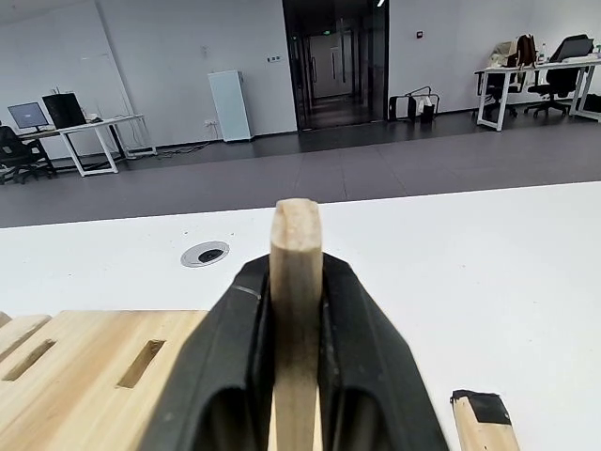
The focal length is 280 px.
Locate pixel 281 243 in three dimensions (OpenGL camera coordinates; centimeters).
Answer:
(-0.4, -0.1, -6.8)

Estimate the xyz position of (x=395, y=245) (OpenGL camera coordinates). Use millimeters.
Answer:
(98, -5, -290)

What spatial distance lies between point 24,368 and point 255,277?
182 millimetres

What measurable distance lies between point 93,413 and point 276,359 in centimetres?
11.2

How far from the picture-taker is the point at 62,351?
165 mm

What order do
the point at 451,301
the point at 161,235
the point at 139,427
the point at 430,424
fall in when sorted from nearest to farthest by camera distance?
the point at 430,424, the point at 139,427, the point at 451,301, the point at 161,235

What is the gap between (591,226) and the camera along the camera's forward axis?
0.919 feet

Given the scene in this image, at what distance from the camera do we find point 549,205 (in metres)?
0.325

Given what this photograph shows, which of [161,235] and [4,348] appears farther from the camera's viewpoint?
[161,235]

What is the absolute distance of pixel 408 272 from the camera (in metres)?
0.250

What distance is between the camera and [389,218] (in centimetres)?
34.1

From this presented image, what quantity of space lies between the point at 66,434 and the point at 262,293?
12.6 cm

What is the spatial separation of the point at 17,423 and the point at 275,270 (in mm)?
155

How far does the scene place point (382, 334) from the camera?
0.061 meters

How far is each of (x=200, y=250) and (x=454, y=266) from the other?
0.260 meters

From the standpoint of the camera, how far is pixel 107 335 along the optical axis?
0.172m

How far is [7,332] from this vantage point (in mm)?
190

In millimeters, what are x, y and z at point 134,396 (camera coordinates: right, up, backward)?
(-79, -75, -137)

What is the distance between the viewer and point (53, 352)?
0.166 meters

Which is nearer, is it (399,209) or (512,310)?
(512,310)

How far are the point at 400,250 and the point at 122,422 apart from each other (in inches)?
9.78

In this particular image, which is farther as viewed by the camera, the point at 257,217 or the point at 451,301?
the point at 257,217

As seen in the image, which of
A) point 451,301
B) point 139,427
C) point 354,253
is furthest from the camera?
point 354,253
